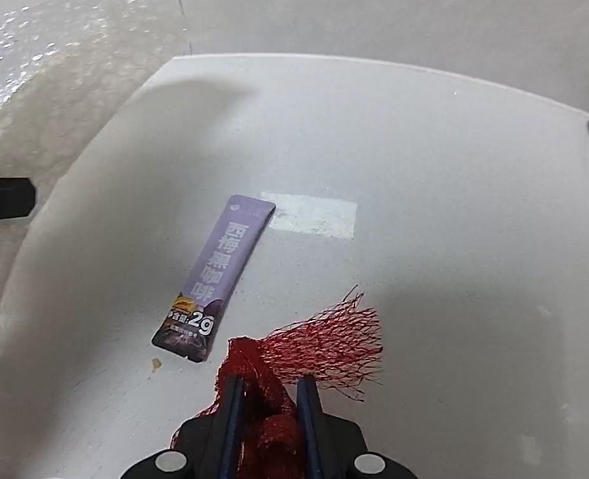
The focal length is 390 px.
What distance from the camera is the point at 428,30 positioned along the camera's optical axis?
0.29 metres

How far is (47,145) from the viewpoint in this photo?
15.7cm

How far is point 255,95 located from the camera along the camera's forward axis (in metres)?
0.30

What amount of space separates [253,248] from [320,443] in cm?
13.8

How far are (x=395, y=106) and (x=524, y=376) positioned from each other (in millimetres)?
213

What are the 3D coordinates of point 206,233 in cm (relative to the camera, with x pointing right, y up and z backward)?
(-4.9, 0.4, -21.5)

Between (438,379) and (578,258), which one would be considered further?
(578,258)

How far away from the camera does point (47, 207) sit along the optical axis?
23.9 centimetres

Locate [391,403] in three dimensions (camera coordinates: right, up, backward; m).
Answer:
(0.043, -0.070, -0.156)

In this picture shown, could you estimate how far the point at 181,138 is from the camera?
0.27 metres

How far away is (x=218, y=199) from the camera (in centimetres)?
23.1

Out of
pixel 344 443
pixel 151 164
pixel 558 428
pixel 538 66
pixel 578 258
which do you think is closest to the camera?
pixel 344 443

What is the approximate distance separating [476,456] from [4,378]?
24.6 centimetres

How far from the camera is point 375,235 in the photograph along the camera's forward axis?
210mm

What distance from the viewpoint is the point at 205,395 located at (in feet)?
0.53

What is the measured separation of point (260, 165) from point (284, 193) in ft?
0.10

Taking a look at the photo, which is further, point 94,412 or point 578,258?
point 578,258

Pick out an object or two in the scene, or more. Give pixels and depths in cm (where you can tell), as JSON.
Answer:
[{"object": "purple coffee sachet", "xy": [214, 273], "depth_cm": 19.7}, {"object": "bunched red mesh net", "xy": [315, 338]}]
